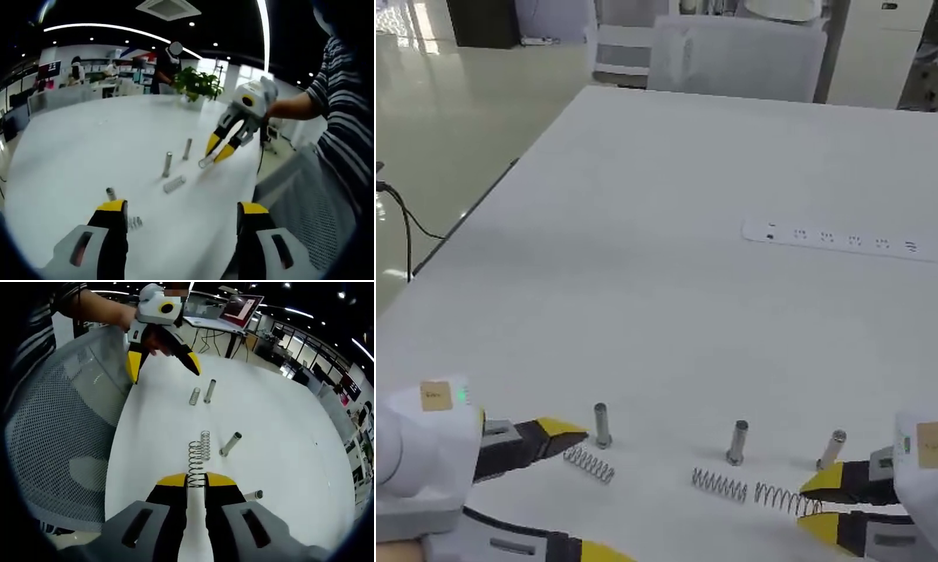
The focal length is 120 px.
Q: At what distance from the camera does the spot at (x=105, y=510) appear?
A: 10.7 cm
Q: Tell me how far it is between the spot at (x=105, y=510) and the spot at (x=163, y=399).
A: 24.5 cm
Q: At what distance from the camera does the spot at (x=142, y=482) appear?
A: 15.0 cm
